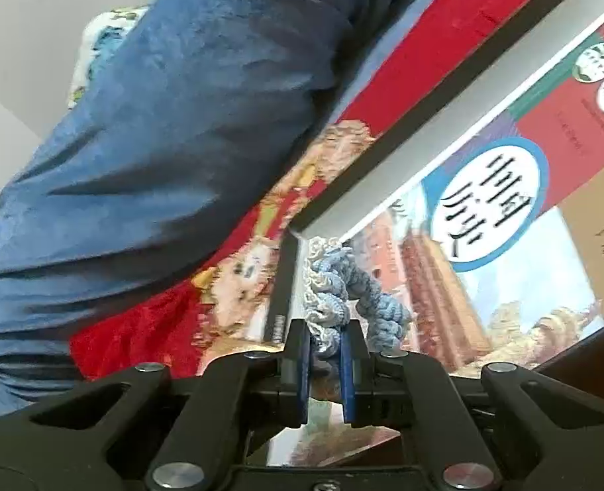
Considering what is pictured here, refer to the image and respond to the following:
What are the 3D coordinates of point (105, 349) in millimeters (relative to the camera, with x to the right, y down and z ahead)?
(-263, 141, 615)

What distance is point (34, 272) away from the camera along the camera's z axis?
0.62 m

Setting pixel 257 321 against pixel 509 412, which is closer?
pixel 509 412

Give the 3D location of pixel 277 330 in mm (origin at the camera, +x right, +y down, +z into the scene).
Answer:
(-15, 52, 299)

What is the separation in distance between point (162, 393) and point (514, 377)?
0.07 m

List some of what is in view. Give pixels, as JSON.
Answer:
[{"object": "blue-grey knitted scrunchie", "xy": [352, 301]}]

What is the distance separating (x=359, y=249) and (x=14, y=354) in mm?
562

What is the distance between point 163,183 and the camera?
611 mm

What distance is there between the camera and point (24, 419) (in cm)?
6.6

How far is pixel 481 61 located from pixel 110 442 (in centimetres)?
28.9

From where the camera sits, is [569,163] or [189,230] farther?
[189,230]

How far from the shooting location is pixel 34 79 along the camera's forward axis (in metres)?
1.24

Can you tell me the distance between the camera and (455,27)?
42.3 cm

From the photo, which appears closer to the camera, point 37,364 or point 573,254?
point 573,254

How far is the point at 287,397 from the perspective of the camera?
3.71 inches

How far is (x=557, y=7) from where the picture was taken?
0.792 feet

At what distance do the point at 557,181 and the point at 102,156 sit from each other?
1.810ft

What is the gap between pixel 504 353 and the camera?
0.19 metres
